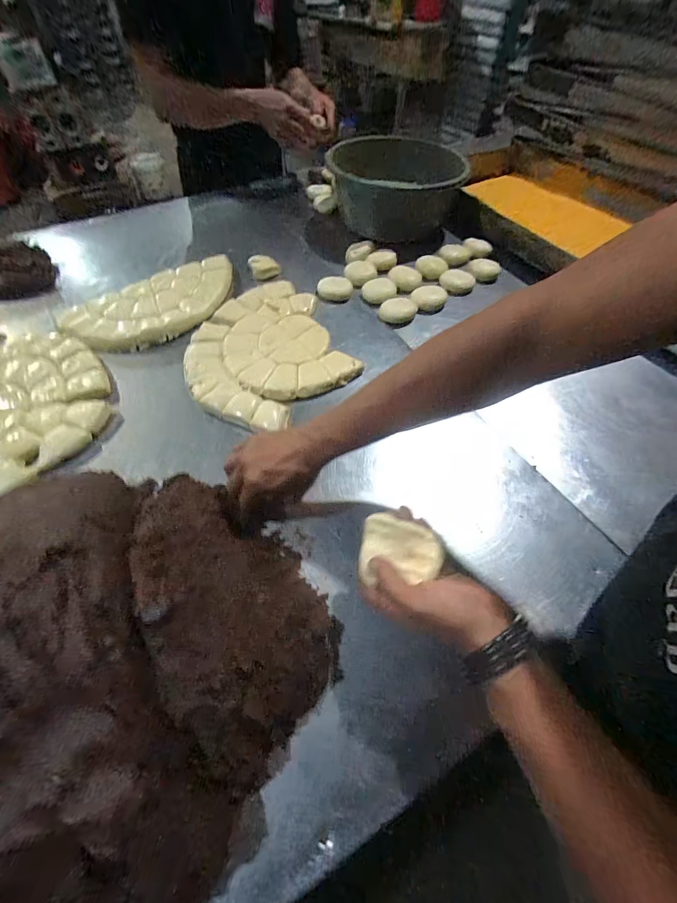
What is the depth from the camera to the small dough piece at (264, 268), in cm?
69.3
